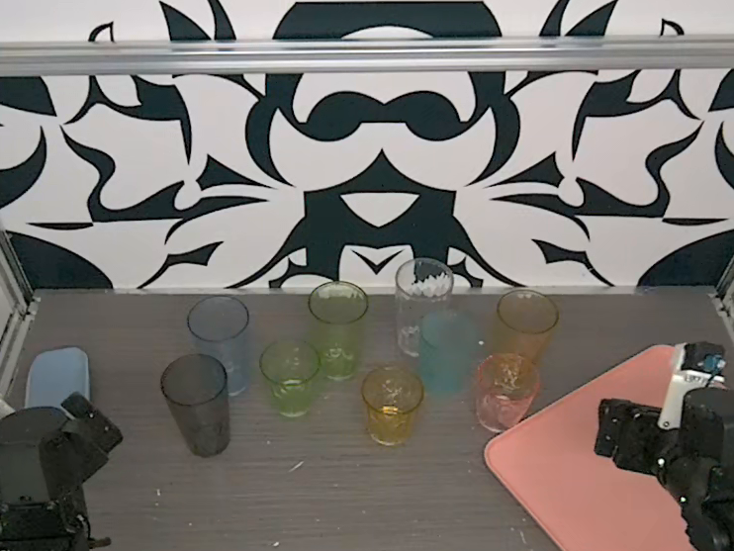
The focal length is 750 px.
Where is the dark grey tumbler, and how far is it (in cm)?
(195, 385), 95.4 cm
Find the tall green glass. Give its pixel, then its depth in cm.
(337, 309), 103.9 cm
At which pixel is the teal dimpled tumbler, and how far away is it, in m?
(450, 347), 1.069 m
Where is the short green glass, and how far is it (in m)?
(281, 362), 1.052 m
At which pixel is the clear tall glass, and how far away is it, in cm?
(425, 289), 113.7 cm
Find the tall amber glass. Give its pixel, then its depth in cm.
(526, 320), 102.3 cm
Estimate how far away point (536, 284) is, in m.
1.288
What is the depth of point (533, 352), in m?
1.057
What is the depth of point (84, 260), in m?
1.237
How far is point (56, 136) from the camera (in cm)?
106.4
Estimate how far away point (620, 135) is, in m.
1.076
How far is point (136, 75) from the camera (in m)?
0.997
